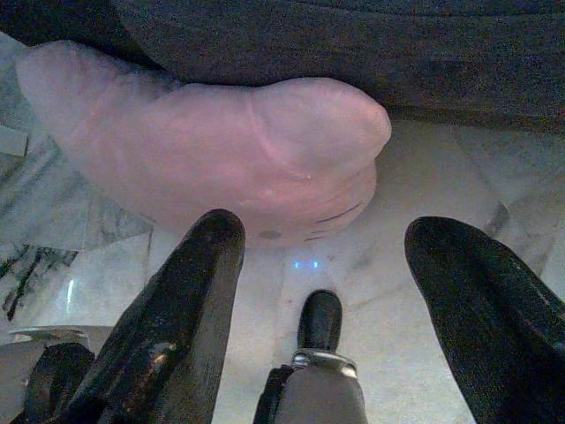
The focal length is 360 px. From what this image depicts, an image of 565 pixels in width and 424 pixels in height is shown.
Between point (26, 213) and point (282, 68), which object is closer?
point (282, 68)

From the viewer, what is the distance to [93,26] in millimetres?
339

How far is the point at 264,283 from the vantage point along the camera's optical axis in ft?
2.12

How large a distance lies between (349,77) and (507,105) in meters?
0.15

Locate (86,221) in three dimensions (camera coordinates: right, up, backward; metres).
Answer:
(-0.398, -0.026, -0.723)

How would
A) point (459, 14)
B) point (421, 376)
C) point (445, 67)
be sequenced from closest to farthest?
point (459, 14)
point (445, 67)
point (421, 376)

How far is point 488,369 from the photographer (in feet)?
0.22

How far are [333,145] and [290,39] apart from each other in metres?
0.10

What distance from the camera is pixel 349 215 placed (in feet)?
1.61

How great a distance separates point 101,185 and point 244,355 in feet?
1.25

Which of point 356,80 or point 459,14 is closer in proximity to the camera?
point 459,14

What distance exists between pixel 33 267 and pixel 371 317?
68.4cm

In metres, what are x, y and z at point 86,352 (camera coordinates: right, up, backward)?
(-0.186, -0.138, -0.339)

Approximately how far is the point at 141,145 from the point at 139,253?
1.218 feet

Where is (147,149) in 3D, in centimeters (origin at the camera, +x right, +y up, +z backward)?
(-14.5, 6.4, -38.6)

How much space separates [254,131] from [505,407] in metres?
0.31

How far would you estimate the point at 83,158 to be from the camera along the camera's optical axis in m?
0.44

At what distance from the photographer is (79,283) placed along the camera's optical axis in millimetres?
716

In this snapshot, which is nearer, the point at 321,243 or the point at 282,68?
the point at 282,68

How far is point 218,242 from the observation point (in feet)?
0.26

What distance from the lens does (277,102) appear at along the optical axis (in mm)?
332

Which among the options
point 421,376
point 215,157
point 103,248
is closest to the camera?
point 215,157

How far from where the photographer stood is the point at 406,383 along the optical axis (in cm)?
59.7
